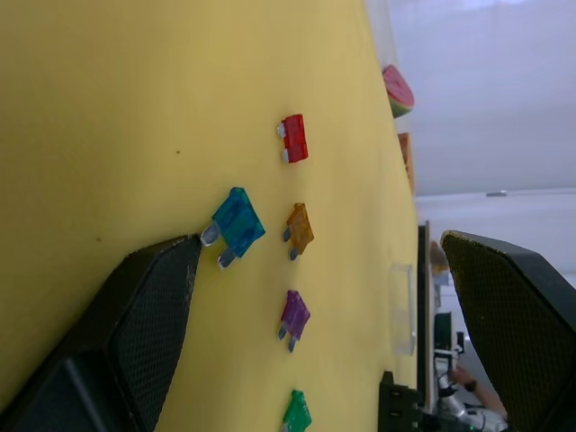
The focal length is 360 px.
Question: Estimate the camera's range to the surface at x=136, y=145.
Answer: About 8.2 cm from the camera.

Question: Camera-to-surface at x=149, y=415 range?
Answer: Approximately 6.4 cm.

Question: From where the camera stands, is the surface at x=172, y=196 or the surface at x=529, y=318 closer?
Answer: The surface at x=529, y=318, by the look of it.

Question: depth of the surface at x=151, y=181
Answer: 8.6 cm or so.

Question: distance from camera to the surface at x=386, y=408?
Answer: The depth is 31.5 cm.

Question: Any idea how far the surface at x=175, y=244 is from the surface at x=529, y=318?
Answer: Looks like 7.2 cm.

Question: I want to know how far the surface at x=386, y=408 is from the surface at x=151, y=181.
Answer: Best guess: 31.6 cm.

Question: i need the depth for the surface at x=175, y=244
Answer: 7.9 cm or so.

